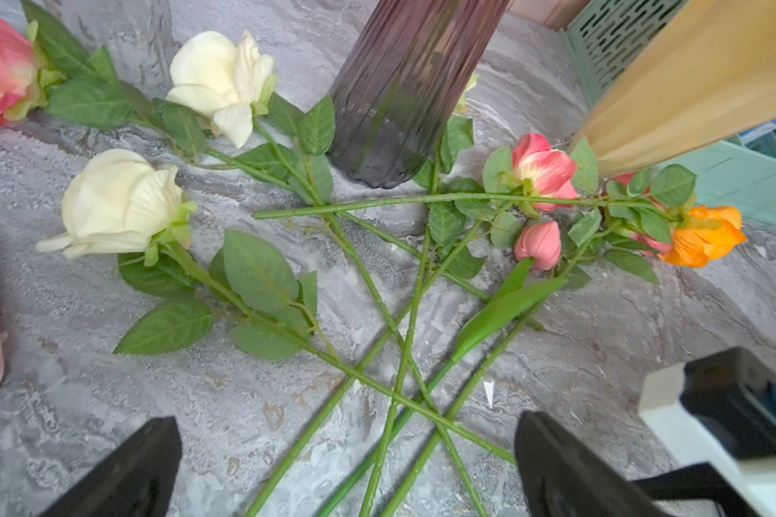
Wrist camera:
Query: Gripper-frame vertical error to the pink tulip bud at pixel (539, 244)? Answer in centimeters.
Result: down by 7.0 centimeters
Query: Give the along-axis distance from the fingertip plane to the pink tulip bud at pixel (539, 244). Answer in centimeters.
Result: 21.2 centimeters
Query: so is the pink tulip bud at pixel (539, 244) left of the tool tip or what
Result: nope
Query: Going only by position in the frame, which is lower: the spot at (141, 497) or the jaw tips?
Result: the spot at (141, 497)
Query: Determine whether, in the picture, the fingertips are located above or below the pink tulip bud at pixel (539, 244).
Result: below
